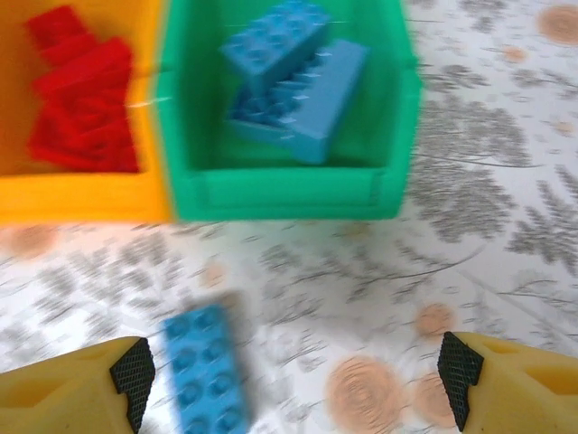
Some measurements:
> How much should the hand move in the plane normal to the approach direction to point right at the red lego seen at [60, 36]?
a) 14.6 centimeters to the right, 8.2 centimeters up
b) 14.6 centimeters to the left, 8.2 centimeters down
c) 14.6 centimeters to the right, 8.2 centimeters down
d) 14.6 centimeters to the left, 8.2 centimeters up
d)
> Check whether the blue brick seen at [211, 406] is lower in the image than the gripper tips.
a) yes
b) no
a)
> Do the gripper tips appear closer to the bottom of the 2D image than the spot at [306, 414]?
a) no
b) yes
a)
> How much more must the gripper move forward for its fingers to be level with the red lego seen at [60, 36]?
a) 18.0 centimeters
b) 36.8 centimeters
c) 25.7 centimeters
a)
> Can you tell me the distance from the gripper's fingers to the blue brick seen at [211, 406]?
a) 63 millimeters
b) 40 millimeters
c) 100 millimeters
c)
